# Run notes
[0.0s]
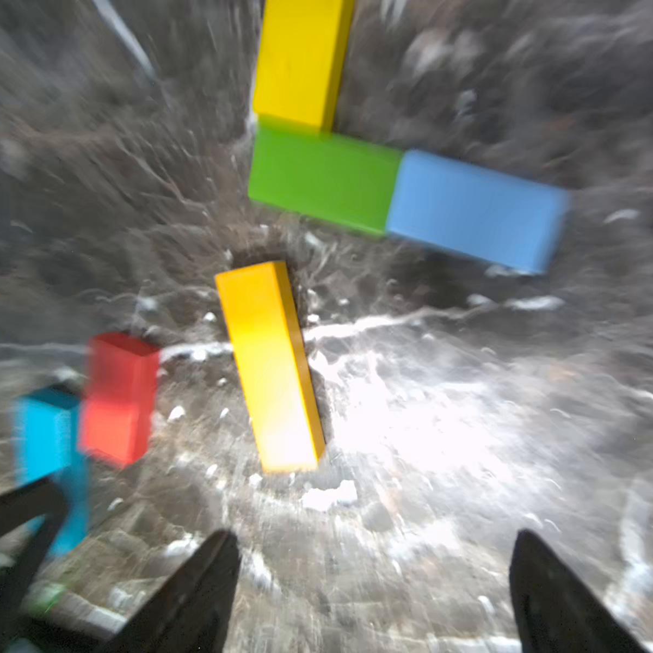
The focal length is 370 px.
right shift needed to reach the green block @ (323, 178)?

no

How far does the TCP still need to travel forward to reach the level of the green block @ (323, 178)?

9.5 cm

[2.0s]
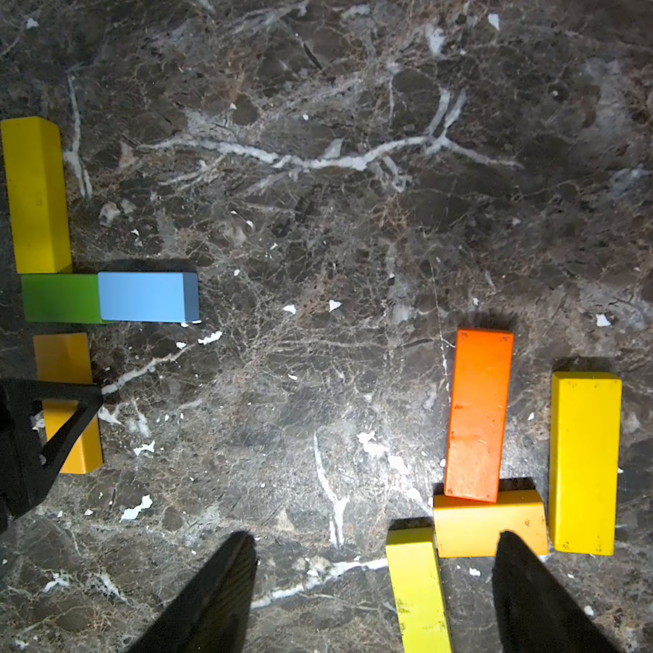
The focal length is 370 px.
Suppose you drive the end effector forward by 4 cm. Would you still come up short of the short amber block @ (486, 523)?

yes

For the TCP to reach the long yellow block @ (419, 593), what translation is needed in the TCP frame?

right: 2.8 cm, down: 13.8 cm and forward: 6.8 cm

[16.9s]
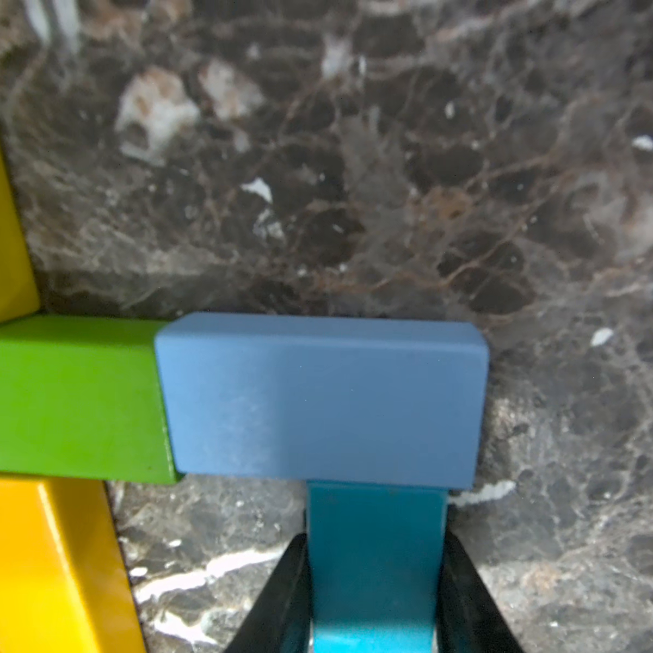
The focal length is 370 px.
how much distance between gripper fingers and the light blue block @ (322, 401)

4.9 cm

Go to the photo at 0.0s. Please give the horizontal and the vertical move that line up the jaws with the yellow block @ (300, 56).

left: 2.9 cm and up: 11.4 cm

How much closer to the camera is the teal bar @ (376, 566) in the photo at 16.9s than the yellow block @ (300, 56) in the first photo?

6.2 cm

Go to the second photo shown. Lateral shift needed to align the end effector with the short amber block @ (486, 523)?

right: 6.3 cm

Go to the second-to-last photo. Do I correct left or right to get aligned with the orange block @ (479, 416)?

right

